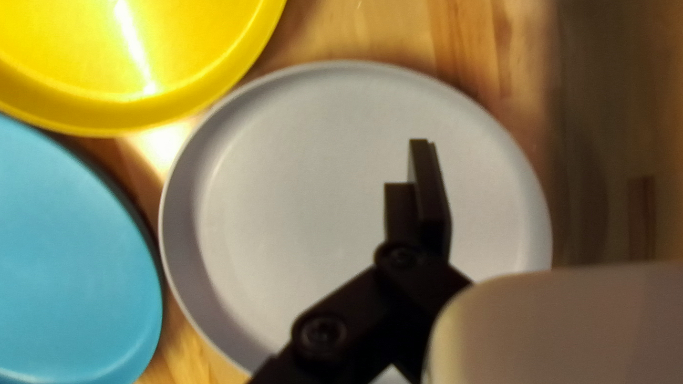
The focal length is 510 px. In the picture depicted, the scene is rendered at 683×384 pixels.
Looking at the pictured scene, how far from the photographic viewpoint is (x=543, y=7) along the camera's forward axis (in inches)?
10.71

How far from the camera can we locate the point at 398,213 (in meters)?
0.124

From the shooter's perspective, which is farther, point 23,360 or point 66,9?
point 23,360

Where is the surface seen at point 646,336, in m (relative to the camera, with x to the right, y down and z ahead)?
(0.041, 0.019, 0.067)

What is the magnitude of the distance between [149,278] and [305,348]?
31.7cm

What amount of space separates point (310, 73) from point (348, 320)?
21.1 centimetres

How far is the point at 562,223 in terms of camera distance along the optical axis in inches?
12.85

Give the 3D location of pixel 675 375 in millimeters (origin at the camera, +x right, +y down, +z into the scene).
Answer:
(41, 23, 62)

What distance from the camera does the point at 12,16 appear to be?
1.006ft

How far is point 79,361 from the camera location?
0.422 metres

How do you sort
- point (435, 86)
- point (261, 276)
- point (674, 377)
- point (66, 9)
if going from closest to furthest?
point (674, 377), point (435, 86), point (66, 9), point (261, 276)

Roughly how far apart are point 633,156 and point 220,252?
279 millimetres

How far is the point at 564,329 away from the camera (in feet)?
0.226

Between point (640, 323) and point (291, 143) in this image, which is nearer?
point (640, 323)

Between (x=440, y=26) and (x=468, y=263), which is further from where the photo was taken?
(x=468, y=263)

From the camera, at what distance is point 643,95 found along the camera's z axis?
0.286 meters

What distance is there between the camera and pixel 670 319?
68 mm

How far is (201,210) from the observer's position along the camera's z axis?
0.350 metres

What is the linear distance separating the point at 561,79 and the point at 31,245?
1.239 feet

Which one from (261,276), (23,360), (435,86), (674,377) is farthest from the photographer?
(23,360)

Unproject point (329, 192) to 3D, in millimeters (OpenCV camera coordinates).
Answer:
(-8, 0, 333)

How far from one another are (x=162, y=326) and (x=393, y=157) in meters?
0.227

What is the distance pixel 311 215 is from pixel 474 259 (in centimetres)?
11.4
